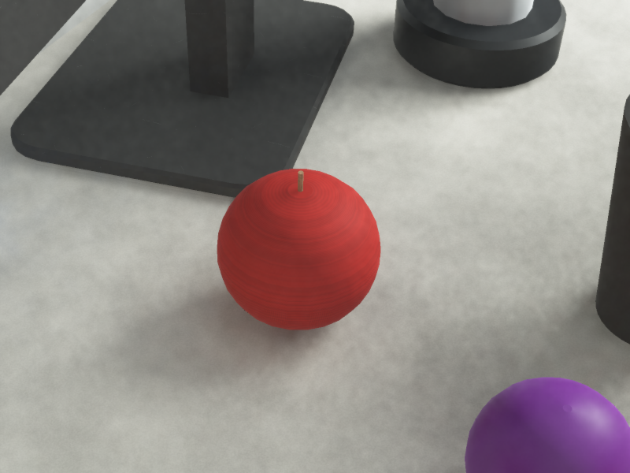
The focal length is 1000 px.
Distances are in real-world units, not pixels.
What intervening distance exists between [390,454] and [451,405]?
40 mm

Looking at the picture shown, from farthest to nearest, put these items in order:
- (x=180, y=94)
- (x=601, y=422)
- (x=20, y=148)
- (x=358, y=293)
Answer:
(x=180, y=94), (x=20, y=148), (x=358, y=293), (x=601, y=422)

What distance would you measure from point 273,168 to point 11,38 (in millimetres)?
200

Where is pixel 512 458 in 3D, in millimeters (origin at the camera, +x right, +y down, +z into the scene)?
(72, 81, 368)

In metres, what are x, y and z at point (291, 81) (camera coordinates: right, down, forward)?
(-0.015, -0.098, 0.638)

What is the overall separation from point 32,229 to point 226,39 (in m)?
0.160

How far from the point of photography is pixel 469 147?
0.607 m

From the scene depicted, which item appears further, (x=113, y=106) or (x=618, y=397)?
(x=113, y=106)

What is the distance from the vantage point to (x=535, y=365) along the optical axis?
476 millimetres

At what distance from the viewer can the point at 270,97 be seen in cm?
62.3

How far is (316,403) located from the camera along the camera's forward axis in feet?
1.492

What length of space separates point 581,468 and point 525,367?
116 mm

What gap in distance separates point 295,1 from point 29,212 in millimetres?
270

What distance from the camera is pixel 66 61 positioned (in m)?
0.648

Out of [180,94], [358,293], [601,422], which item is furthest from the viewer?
[180,94]

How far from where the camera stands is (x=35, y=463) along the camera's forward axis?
0.426m

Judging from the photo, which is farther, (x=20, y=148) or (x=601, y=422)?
(x=20, y=148)

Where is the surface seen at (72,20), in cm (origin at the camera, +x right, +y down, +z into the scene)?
(-20.1, -17.9, 83.1)

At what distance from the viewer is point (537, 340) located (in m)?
0.488

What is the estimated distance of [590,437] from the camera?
365 mm

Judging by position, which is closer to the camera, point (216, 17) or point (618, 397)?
point (618, 397)

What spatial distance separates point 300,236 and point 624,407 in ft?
0.552

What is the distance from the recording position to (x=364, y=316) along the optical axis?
1.630 feet
